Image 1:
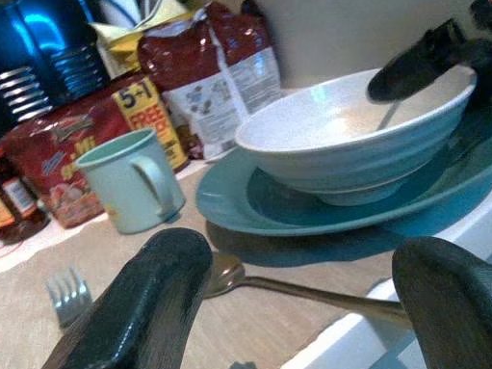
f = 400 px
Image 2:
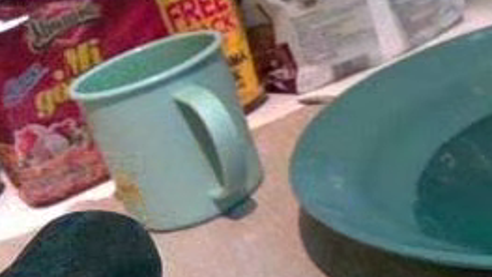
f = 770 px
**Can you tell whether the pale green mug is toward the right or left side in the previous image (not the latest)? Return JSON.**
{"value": "left"}

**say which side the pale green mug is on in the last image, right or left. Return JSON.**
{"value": "left"}

